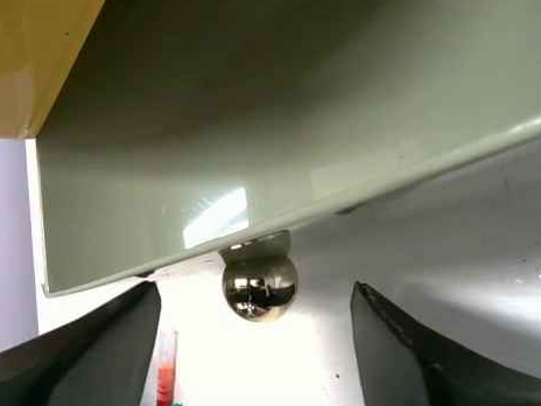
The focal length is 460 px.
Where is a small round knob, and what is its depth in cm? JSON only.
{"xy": [259, 286], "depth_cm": 13.0}
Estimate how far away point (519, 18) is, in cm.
12.7
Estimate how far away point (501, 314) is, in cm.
13.8
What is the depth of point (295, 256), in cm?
21.4
